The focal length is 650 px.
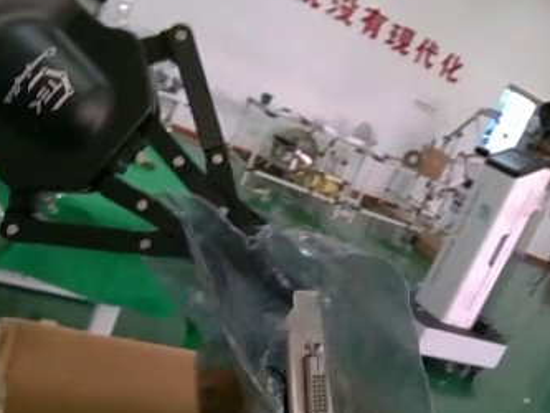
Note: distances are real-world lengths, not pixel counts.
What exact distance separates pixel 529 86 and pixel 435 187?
2297mm

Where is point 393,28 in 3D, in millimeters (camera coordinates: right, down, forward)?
(1334, -1969, 7302)

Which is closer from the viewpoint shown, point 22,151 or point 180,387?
point 22,151

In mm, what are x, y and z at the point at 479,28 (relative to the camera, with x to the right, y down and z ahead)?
(2404, -2082, 7565)

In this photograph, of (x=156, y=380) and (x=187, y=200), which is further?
(x=156, y=380)

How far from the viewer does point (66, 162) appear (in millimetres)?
272

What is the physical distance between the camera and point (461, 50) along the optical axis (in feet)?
24.839

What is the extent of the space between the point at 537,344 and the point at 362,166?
9.275 feet

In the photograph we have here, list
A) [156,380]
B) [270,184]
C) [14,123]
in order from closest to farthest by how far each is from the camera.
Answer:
[14,123] → [156,380] → [270,184]

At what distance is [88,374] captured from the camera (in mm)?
527

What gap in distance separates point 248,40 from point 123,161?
680.5 cm

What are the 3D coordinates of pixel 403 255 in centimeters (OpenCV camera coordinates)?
(118.8, 44.9, 587.8)

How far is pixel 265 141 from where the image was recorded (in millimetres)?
6638

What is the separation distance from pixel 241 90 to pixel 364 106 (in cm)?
141.3

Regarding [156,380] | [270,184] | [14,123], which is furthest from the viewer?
[270,184]

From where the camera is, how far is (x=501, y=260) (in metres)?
3.232

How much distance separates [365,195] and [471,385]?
149.13 inches

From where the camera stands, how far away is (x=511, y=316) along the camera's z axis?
210.44 inches

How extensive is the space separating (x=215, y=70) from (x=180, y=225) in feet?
22.097

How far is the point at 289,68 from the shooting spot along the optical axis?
7.063 metres

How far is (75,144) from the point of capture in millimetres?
271

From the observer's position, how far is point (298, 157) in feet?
21.224

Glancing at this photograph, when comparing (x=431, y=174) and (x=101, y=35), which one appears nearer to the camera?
(x=101, y=35)
